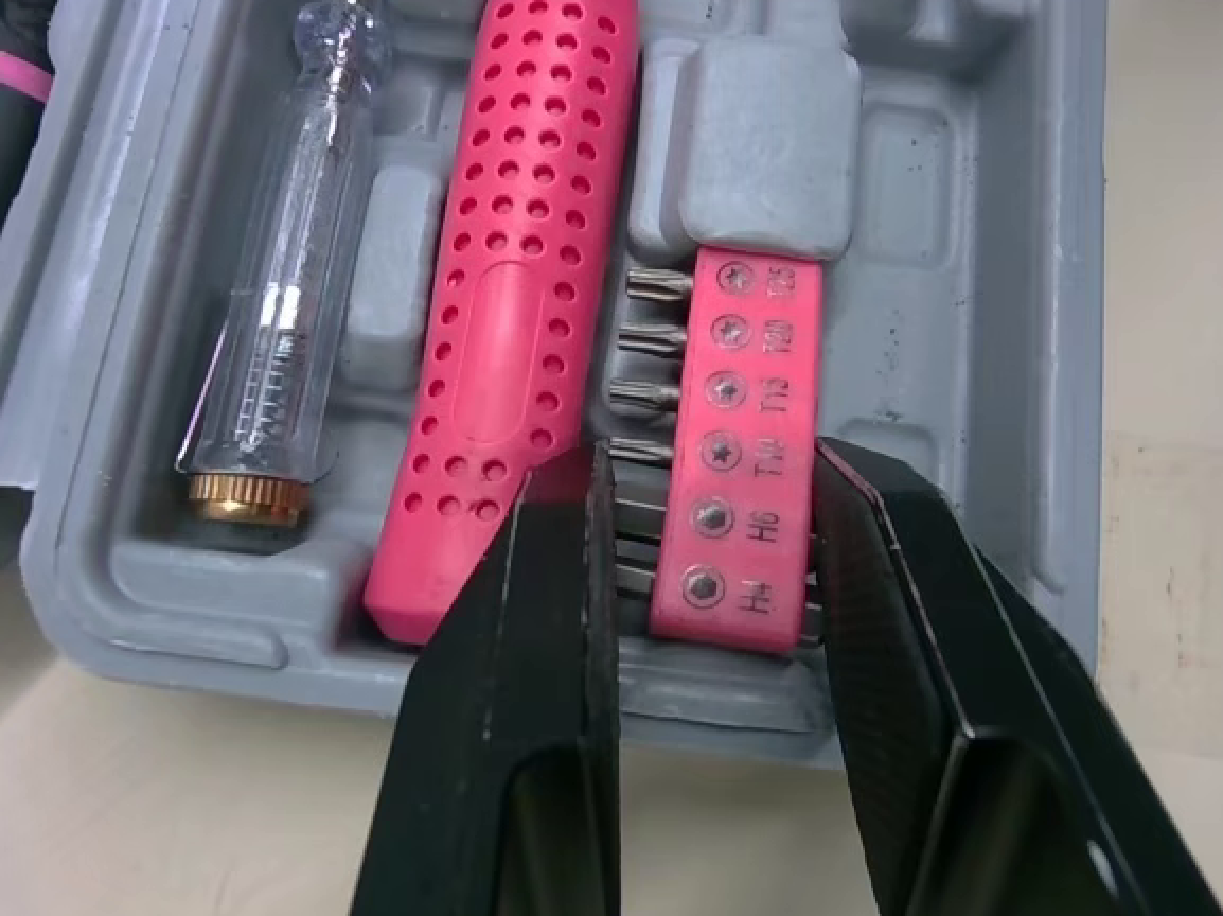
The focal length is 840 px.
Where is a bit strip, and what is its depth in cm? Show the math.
Position in the image: (747, 399)
Opposite edges: (722, 645), (773, 254)
Size in the image = √((773 - 722)² + (645 - 254)²) = 394 px
Real size ≈ 4.8 cm
Depth = focal length · real size / size in the image = 840 · 4.8 / 394 = 10.2 cm
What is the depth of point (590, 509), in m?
0.077
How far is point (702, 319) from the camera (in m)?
0.103
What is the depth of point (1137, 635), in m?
0.123
